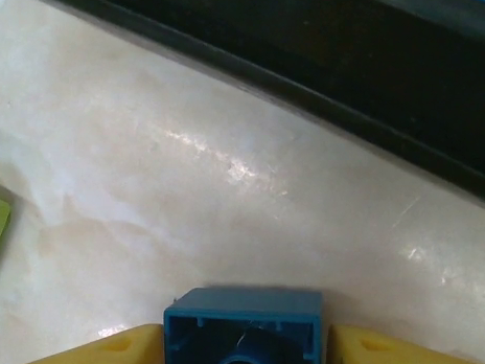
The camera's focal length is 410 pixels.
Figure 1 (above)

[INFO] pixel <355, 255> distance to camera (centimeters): 9.8
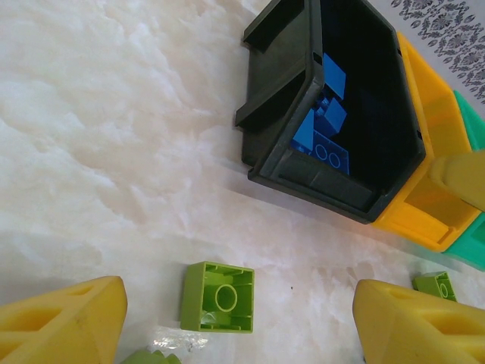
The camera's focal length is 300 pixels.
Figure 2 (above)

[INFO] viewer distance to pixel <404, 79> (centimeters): 24.3
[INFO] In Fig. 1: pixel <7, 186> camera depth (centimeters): 11.9
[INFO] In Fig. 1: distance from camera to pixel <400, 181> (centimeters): 9.6
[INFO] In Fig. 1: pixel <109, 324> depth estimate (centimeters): 11.2
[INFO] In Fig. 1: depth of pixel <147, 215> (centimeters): 11.0
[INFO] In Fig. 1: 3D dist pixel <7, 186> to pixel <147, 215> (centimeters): 4.5
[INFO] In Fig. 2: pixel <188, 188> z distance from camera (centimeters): 18.2
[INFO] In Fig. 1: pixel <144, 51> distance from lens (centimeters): 11.0
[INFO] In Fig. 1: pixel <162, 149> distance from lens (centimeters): 10.9
